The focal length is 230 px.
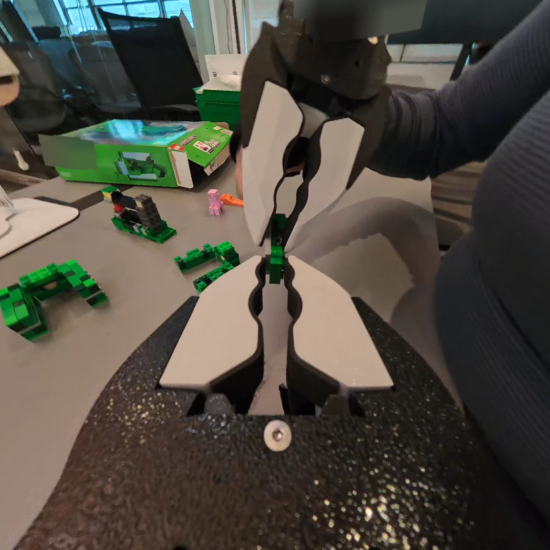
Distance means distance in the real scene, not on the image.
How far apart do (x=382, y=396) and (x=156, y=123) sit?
0.708 meters

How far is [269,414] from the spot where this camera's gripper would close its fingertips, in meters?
0.120

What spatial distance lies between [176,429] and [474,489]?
61mm

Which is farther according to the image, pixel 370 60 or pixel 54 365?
pixel 54 365

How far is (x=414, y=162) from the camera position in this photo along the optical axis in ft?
0.993

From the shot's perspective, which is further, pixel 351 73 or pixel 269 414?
pixel 269 414

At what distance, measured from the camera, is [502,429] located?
145 mm

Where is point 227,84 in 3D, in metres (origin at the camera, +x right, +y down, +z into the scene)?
(-0.121, -0.491, 0.594)

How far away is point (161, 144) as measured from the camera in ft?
1.370

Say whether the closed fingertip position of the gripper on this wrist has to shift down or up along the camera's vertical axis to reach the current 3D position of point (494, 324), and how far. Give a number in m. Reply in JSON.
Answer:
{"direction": "down", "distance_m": 0.043}

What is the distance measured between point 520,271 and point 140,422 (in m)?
0.201

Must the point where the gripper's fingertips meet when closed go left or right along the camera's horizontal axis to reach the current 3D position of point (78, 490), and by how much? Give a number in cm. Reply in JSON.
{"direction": "left", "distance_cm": 3.8}

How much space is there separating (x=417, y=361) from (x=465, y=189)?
7.877ft

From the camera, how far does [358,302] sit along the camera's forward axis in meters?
0.093

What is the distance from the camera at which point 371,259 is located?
0.307m

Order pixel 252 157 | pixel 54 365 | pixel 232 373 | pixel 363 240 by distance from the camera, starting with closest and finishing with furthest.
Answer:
1. pixel 232 373
2. pixel 252 157
3. pixel 54 365
4. pixel 363 240

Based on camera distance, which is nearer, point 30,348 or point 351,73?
point 351,73

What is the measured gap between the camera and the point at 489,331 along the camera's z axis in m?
0.162

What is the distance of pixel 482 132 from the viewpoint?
0.869 feet

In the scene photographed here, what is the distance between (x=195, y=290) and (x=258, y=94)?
0.200 metres

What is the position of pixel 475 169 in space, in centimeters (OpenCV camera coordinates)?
(191.6, -100.9, 220.0)

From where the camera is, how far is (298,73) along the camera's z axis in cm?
13.2

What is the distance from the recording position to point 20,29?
132.09 inches

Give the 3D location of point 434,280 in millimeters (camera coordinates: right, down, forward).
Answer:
(193, 6, 279)

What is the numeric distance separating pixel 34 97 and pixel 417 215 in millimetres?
3564

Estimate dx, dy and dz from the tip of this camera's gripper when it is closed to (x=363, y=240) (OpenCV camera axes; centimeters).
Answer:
(13.0, -4.2, 19.5)

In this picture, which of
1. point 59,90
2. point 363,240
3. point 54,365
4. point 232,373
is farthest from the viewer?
point 59,90
